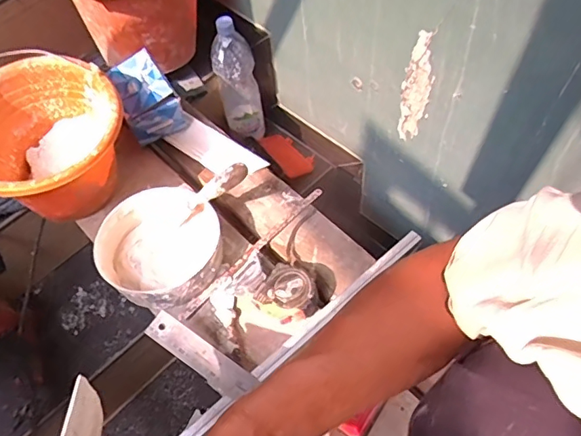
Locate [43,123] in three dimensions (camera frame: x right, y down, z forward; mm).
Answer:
(-416, -159, 854)

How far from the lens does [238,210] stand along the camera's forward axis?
2.741 feet

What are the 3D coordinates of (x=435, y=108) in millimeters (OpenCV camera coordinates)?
(237, -178, 825)

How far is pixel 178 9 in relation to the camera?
93.8 cm

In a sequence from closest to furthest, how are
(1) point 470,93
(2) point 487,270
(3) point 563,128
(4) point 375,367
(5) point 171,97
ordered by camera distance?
(2) point 487,270 → (4) point 375,367 → (3) point 563,128 → (1) point 470,93 → (5) point 171,97

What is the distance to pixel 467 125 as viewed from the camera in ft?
2.644

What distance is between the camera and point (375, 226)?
4.134 feet

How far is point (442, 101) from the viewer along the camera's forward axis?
80.4 cm

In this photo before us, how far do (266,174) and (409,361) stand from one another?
20.52 inches

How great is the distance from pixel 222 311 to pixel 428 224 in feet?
1.784

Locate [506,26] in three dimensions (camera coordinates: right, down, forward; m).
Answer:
(0.269, -0.238, 0.629)

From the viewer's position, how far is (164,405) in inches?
44.34

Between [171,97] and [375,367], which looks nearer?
[375,367]

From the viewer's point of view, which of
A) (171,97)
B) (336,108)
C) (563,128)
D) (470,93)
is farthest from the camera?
(336,108)

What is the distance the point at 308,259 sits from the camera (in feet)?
2.550

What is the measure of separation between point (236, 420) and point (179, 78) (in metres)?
0.904

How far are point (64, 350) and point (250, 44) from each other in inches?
28.73

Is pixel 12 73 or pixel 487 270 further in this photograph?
pixel 12 73

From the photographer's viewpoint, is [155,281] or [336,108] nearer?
[155,281]

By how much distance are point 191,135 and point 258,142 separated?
30.4 cm

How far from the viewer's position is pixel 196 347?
646mm

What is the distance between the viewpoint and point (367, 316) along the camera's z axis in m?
0.381

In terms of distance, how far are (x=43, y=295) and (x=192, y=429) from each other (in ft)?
2.012
